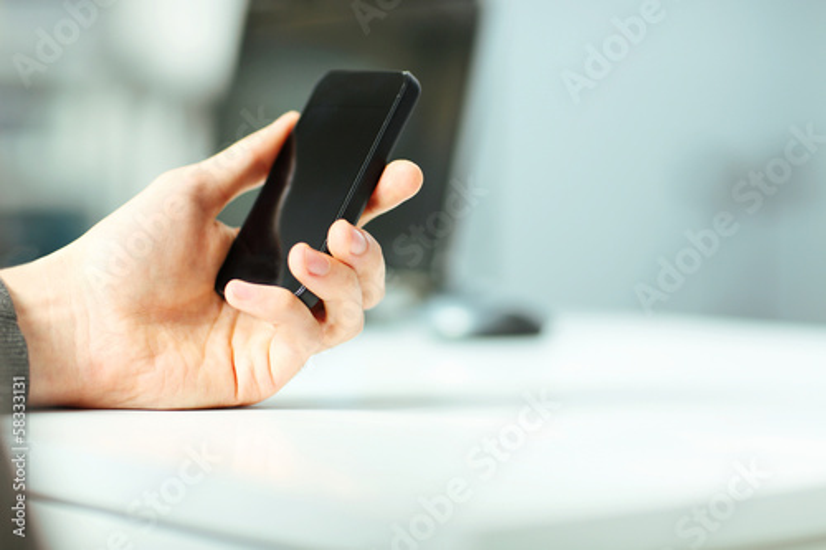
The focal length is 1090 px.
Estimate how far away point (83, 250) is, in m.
0.535
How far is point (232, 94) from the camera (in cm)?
87.7
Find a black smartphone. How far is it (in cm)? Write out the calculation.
Position in the image: (321, 174)
Endpoints: (222, 294), (394, 71)
Apparent span = sqrt((394 - 222)^2 + (294 - 71)^2) = 282 px
Physical span ≈ 14.0 cm
Distance = focal length * physical span / apparent span = 1090 * 14.0 / 282 = 54.1 cm
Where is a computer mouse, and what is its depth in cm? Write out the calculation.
Position in the image: (479, 319)
Endpoints: (427, 314), (542, 324)
Apparent span = sqrt((542 - 427)^2 + (324 - 314)^2) = 115 px
Physical span ≈ 9.3 cm
Distance = focal length * physical span / apparent span = 1090 * 9.3 / 115 = 88.1 cm
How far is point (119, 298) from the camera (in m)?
0.525
